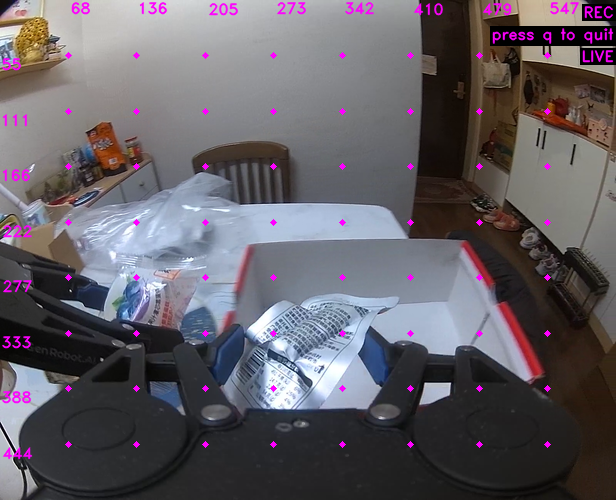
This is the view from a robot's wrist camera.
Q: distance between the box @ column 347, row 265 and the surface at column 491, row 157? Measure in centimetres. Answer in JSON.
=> {"result_cm": 272.3}
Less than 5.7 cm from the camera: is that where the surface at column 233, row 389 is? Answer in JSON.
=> {"result": false}
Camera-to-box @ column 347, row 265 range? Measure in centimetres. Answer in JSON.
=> {"result_cm": 36.1}
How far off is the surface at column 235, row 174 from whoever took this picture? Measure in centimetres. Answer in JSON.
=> {"result_cm": 128.7}
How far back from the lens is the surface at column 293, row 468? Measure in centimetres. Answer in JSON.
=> {"result_cm": 4.0}
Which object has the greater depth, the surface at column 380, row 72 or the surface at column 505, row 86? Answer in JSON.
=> {"result": "surface at column 505, row 86"}
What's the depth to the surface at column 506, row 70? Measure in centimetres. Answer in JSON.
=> {"result_cm": 171.0}
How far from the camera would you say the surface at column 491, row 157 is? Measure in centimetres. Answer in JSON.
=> {"result_cm": 217.1}
